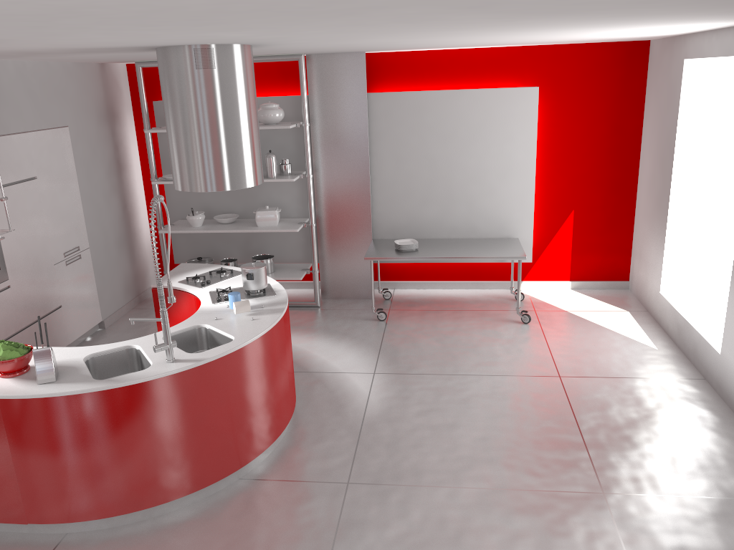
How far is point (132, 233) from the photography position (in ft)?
23.3

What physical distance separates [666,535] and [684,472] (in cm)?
64

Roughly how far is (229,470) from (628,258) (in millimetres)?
5032

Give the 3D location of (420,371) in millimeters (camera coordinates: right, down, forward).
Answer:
(445, 804, 5300)

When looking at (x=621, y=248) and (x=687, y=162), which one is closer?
(x=687, y=162)

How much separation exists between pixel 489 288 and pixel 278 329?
12.0ft

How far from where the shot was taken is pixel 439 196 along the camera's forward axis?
6.70 meters

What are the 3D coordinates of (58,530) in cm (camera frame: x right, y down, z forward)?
(-172, 142, 354)

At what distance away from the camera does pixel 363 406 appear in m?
4.77

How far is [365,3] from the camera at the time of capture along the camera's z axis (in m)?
2.16

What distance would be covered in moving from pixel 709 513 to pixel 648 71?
14.8 ft

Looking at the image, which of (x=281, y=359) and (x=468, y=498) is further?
(x=281, y=359)

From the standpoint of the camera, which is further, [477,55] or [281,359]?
[477,55]

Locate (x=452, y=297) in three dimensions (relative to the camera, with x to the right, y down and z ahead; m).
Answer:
(0.94, 0.25, 7.01)

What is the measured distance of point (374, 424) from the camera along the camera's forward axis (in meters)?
4.52

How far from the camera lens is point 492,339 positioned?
19.2 feet

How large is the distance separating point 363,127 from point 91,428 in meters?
4.17

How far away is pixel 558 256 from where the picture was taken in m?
7.04

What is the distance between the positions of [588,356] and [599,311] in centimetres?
114

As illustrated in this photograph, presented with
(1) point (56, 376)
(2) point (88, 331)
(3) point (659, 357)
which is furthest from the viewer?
(2) point (88, 331)

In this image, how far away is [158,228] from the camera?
268 inches

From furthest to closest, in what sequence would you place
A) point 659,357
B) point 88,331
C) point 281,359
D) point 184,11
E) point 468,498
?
1. point 88,331
2. point 659,357
3. point 281,359
4. point 468,498
5. point 184,11

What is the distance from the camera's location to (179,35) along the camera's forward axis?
3.24 meters
